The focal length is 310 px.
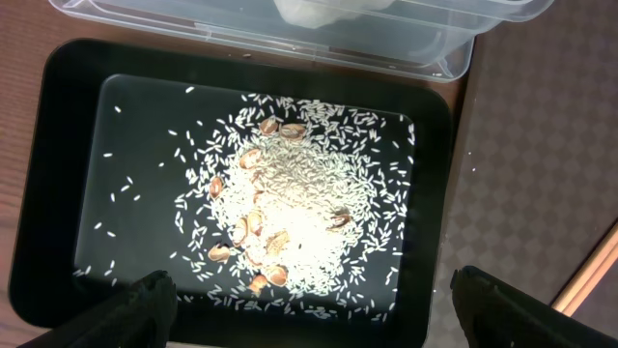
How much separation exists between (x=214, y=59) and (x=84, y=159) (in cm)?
12.5

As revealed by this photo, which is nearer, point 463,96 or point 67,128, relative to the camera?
point 67,128

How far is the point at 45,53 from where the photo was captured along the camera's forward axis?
0.794 ft

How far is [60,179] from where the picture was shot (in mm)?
217

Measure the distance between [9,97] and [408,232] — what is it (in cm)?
32.7

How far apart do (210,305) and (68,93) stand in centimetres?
18.3

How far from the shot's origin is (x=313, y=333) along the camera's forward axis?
0.767ft

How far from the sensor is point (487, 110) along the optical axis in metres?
0.252

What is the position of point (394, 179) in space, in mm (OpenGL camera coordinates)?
(65, -4, -247)

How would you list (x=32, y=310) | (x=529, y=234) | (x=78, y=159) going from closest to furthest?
1. (x=32, y=310)
2. (x=78, y=159)
3. (x=529, y=234)

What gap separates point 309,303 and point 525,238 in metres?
0.180

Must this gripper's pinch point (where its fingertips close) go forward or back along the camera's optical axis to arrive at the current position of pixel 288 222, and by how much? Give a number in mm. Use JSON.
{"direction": "forward", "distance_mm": 145}

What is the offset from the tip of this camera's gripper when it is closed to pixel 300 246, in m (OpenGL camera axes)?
(-0.007, -0.022, -0.146)

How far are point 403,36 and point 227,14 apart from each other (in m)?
0.130

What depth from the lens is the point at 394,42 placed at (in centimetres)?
22.3

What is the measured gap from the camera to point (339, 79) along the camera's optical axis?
0.752 ft

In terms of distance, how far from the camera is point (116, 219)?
0.777ft

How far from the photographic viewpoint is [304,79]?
0.762 ft

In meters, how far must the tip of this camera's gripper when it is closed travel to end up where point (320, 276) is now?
0.153

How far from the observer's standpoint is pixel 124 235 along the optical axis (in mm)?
237

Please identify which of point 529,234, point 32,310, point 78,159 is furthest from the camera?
point 529,234

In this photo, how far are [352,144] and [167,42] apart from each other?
164 millimetres

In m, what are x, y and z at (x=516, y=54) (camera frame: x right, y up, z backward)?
(0.168, 0.098, -0.255)

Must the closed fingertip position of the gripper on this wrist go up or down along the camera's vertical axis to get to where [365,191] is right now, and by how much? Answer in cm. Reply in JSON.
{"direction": "up", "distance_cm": 2.0}

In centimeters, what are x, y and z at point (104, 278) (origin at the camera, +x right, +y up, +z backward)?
(-15.7, -7.9, -23.5)

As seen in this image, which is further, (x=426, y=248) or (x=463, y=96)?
(x=463, y=96)

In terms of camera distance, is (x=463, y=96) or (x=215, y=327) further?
(x=463, y=96)
